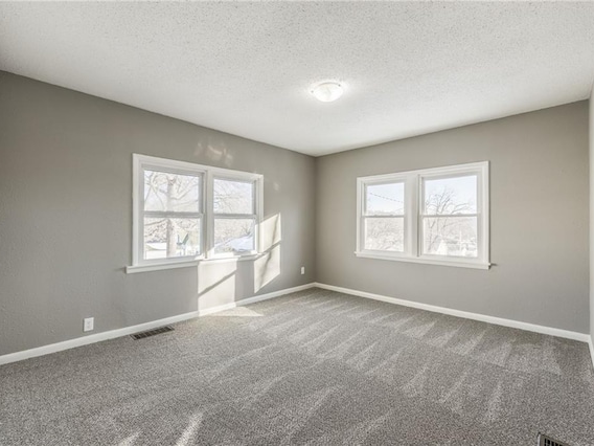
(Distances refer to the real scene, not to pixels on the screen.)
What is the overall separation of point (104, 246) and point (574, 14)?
4.26 metres

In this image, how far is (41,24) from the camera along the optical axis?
6.79 feet

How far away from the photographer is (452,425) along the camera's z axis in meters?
1.98

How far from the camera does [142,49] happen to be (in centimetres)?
237

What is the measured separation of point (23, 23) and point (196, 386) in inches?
110

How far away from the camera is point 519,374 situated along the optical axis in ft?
8.64

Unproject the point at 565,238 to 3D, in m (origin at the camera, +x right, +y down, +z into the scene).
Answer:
(2.90, 0.17, 3.48)

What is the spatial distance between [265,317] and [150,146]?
2525 millimetres

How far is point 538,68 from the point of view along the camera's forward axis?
2.68 meters

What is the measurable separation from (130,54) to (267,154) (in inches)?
109

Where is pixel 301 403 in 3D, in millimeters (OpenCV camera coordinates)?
(30, 1251, 2185)

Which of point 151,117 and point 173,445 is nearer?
point 173,445

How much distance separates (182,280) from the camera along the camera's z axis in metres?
3.94

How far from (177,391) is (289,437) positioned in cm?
97

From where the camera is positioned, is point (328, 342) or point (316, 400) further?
point (328, 342)

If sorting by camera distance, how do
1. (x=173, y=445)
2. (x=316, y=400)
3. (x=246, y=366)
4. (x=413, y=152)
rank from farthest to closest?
(x=413, y=152) → (x=246, y=366) → (x=316, y=400) → (x=173, y=445)

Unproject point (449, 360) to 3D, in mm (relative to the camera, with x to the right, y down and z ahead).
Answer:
(1374, 1245, 2885)

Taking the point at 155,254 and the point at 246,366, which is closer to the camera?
the point at 246,366

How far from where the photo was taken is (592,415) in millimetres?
2092

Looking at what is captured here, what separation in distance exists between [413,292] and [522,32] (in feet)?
11.0

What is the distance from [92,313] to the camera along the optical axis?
3.16 m

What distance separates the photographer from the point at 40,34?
2170mm

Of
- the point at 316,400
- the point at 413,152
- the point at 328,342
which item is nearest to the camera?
the point at 316,400
